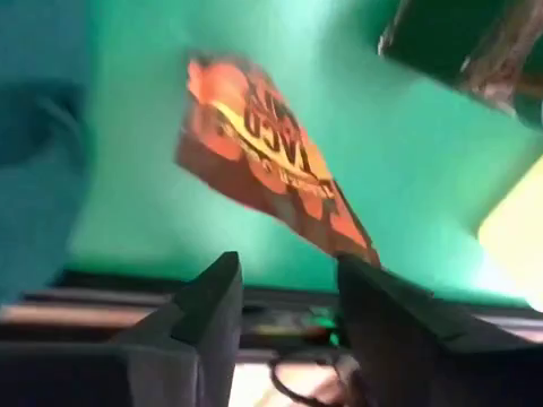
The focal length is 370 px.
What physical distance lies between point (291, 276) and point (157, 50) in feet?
0.605

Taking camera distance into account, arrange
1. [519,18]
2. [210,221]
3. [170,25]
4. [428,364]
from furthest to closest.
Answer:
[210,221], [170,25], [519,18], [428,364]

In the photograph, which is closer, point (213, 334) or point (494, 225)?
point (213, 334)

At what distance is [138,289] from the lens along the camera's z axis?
0.240 metres

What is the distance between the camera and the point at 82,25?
0.537 ft

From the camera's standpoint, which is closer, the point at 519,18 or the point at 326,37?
the point at 519,18

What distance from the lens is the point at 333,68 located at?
21.0cm

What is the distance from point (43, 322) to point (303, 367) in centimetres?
19.4

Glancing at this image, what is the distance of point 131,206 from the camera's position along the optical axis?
0.224 m

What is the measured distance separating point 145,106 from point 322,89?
0.101 m

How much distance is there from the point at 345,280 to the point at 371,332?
0.018m

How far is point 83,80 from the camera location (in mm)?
172

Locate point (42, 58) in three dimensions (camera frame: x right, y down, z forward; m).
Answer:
(-0.104, -0.066, 0.162)

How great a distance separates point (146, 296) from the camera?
0.237m

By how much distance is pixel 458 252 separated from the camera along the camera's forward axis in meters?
0.320

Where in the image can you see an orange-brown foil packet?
(270, 170)

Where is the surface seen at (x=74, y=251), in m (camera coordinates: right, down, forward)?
(-0.126, 0.031, 0.229)

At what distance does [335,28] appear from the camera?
0.651ft
